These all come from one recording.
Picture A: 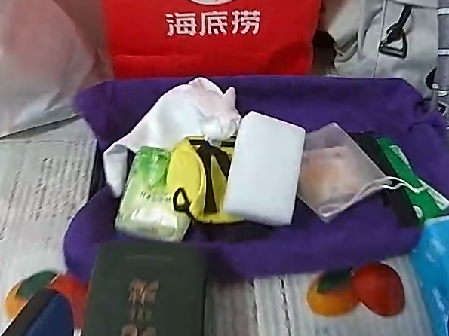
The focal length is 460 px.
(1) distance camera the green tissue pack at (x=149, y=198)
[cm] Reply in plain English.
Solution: By my estimate, the green tissue pack at (x=149, y=198) is 36.7 cm from the camera.
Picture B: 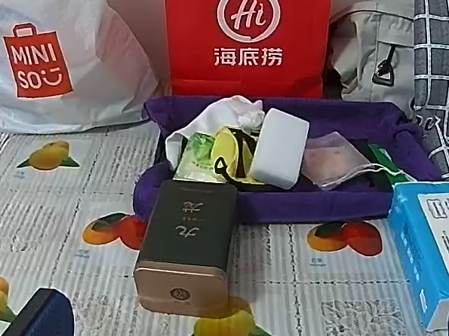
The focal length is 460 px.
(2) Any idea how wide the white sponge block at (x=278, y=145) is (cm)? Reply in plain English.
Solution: From the image, the width of the white sponge block at (x=278, y=145) is estimated at 5.3 cm.
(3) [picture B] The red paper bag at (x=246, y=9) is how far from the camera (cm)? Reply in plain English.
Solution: By my estimate, the red paper bag at (x=246, y=9) is 60.4 cm from the camera.
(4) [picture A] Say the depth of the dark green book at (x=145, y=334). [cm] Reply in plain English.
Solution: The dark green book at (x=145, y=334) appears at a camera distance of 26.3 cm.
